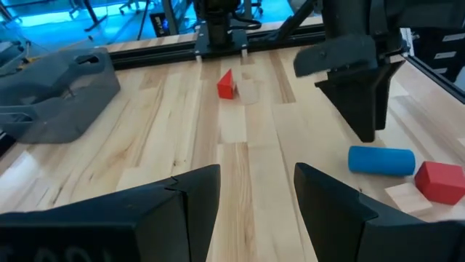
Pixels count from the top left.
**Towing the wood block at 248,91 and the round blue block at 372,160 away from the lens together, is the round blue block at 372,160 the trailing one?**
yes

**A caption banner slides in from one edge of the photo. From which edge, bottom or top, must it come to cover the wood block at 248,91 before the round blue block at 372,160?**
top

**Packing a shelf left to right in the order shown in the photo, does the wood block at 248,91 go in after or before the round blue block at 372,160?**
before

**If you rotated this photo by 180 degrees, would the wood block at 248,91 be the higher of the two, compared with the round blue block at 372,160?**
no

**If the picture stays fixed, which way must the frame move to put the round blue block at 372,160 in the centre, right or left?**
right

